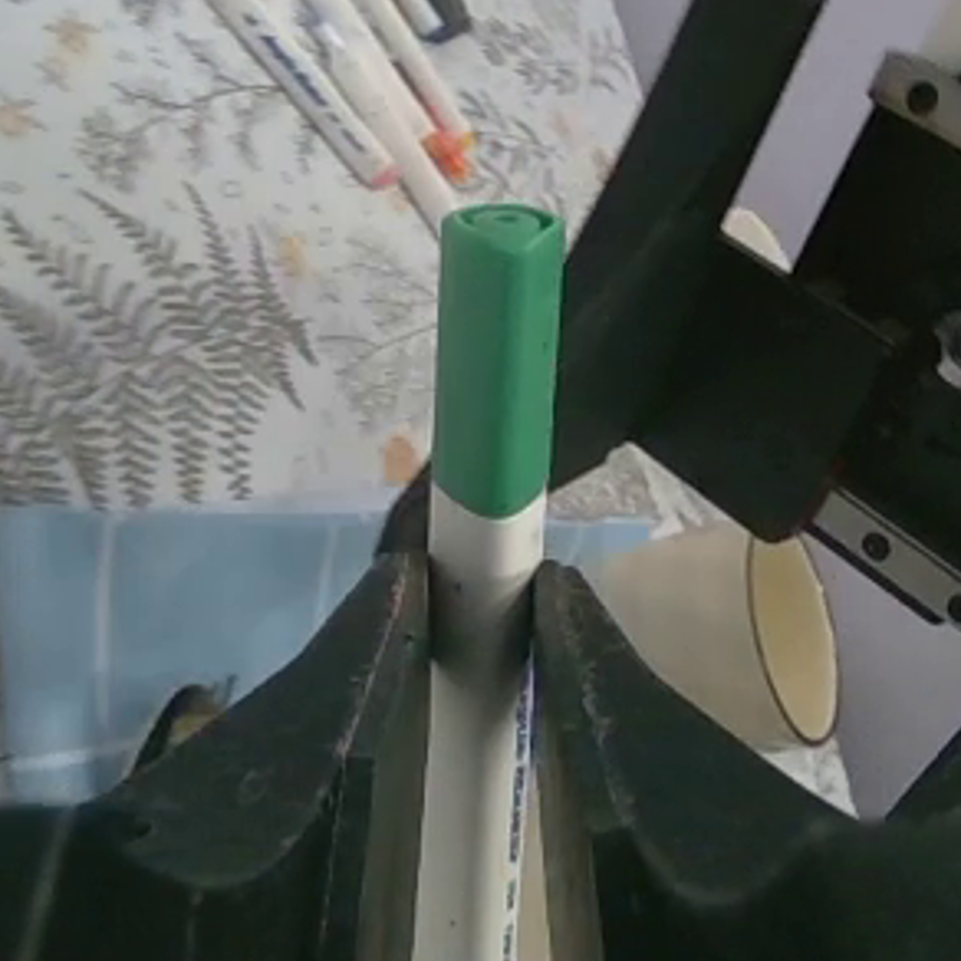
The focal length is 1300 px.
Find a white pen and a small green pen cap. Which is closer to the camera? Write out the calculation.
White pen: at (248, 24), depth ≈ 42.7 cm
Small green pen cap: at (498, 291), depth ≈ 12.5 cm
Compare the depths: 12.5 < 42.7
Answer: small green pen cap
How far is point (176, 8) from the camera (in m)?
0.406
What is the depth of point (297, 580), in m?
0.371
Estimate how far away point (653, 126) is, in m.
0.228
